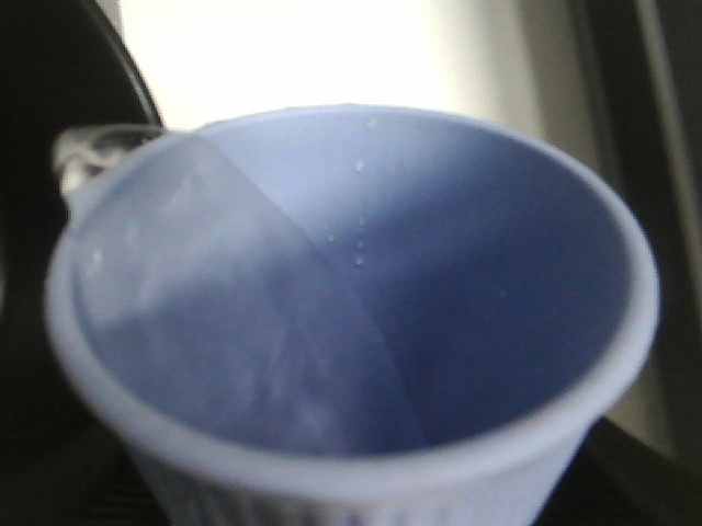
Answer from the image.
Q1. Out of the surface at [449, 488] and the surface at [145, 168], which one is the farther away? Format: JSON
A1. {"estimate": "surface at [145, 168]"}

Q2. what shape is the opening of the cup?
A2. round

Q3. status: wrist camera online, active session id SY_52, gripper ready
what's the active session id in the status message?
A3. SY_52

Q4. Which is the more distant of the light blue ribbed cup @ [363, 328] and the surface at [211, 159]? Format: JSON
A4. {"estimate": "light blue ribbed cup @ [363, 328]"}

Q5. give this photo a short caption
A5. looking down into a plastic cup

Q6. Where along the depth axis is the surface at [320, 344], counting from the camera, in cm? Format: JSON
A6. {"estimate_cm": 12.7}

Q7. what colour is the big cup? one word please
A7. blue

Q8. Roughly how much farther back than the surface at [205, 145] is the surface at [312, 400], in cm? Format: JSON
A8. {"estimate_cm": 2.7}

